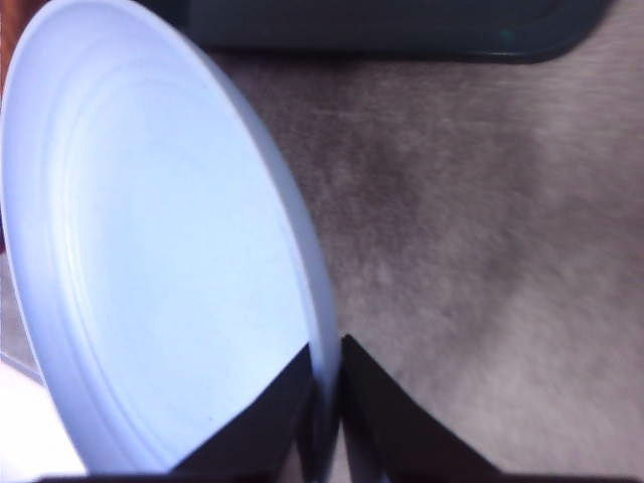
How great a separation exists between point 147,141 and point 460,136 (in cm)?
11.6

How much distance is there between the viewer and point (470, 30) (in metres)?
0.172

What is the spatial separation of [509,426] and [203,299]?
12.2cm

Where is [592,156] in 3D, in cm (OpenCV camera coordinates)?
(9.0, -2.9, 15.8)

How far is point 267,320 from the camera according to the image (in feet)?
0.449

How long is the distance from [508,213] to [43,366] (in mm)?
218

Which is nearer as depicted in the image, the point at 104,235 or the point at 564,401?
the point at 564,401

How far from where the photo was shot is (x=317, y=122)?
21.0 centimetres

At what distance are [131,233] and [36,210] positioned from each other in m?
0.060

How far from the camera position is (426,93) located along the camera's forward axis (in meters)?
0.186

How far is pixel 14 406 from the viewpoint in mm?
342

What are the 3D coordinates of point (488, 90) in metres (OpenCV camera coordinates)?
(0.060, -0.057, 0.174)

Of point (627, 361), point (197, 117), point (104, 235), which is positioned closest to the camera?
point (197, 117)

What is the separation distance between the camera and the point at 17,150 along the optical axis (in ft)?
0.635

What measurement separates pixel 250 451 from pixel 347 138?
0.509ft

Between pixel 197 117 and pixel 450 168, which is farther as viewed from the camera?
pixel 450 168

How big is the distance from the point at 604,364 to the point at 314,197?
13.1 centimetres

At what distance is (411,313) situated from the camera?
0.620ft

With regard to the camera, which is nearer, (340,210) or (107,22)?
(107,22)

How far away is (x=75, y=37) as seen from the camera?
5.80 inches

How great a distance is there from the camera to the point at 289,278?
0.403ft

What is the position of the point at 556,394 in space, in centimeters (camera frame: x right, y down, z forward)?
(8.1, 5.5, 16.4)

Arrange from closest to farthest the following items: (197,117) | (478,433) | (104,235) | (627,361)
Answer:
(197,117) → (627,361) → (478,433) → (104,235)
